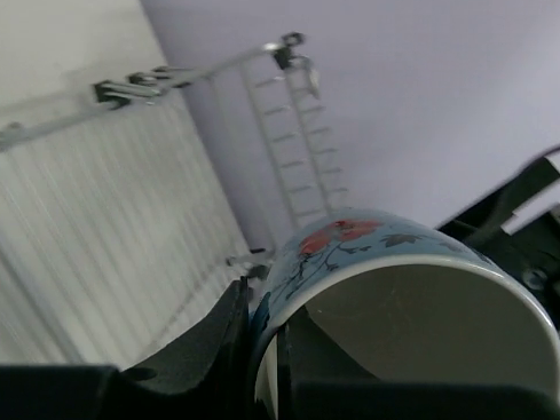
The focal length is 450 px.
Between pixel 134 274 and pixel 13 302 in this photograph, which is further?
pixel 134 274

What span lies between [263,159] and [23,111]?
1.386 ft

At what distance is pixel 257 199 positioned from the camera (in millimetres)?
841

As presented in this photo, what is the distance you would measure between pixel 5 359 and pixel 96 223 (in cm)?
17.4

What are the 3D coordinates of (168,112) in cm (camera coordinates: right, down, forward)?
(-16.9, -14.7, 69.1)

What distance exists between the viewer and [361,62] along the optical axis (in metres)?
0.697

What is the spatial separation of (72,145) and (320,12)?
40.6 cm

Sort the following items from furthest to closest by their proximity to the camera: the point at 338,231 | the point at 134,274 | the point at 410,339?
the point at 134,274 → the point at 410,339 → the point at 338,231

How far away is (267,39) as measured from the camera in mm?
715

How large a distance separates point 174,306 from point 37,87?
12.16 inches

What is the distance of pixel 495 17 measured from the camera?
2.067 feet

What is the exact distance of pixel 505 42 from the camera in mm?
640

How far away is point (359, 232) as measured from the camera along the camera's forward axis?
0.402ft

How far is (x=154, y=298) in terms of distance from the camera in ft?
1.856

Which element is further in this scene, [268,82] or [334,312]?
[268,82]

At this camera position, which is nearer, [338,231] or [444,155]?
[338,231]

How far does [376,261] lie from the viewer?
10.2 cm

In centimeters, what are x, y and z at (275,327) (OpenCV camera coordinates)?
(-0.1, 2.7, 10.2)

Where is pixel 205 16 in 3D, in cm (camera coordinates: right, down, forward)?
(-11.7, -30.3, 72.1)

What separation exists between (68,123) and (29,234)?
0.140 m

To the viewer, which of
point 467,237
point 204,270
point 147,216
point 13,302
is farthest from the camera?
point 204,270

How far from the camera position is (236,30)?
0.719 metres

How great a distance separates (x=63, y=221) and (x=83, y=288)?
0.073 meters
